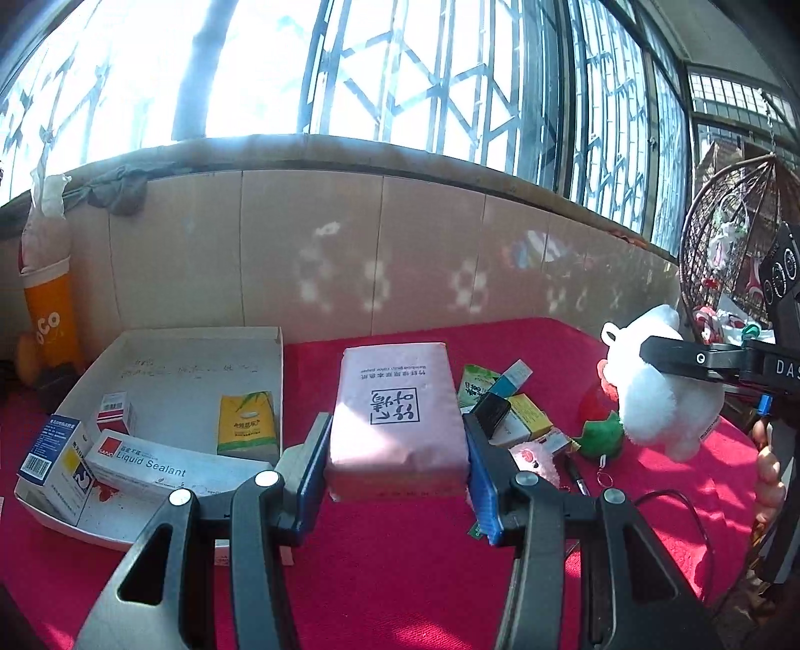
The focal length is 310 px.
Query: To grasp the pink box located at [398, 441], what opening width is needed in inches? No need to be exact. Reply in plain English.
Result: Close to 2 inches.
Query: In terms of distance to the camera, which is greater: the white cardboard tray or the pink box located at [398, 441]? Reply in plain English.
Result: The white cardboard tray.
